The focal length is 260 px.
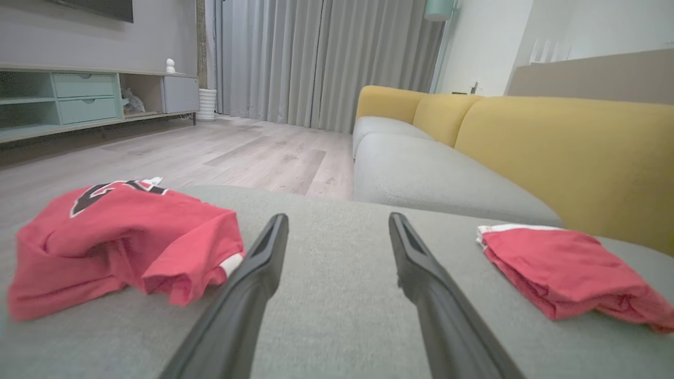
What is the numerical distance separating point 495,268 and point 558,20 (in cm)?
210.0

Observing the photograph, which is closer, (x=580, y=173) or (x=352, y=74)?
(x=580, y=173)

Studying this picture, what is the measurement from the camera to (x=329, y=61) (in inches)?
134.41

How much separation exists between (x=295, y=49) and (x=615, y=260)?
12.518 ft

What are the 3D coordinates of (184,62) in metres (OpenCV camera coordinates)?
(-1.738, -1.566, 2.851)

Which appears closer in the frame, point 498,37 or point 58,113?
point 58,113

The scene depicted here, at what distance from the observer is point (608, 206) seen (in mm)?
651

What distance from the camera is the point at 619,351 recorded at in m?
0.24

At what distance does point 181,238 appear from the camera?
0.722 ft

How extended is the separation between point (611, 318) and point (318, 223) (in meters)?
0.37

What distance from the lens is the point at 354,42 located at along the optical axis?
331.8cm

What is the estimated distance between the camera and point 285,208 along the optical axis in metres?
0.43

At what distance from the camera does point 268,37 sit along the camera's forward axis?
131.32 inches

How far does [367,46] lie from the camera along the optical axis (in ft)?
10.91

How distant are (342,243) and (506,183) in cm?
84.1

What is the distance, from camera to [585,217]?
70.3 cm

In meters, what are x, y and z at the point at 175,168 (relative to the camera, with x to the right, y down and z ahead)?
(-0.980, -0.195, 1.535)

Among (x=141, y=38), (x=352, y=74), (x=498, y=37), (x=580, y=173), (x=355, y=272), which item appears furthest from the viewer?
(x=352, y=74)

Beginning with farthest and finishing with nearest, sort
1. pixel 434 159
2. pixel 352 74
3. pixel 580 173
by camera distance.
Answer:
1. pixel 352 74
2. pixel 434 159
3. pixel 580 173

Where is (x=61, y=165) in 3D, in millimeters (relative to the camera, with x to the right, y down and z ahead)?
(-1529, -200, 1353)

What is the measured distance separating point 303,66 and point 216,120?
1.35m

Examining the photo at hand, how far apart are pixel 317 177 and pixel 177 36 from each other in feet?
8.02

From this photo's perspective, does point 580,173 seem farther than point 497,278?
Yes
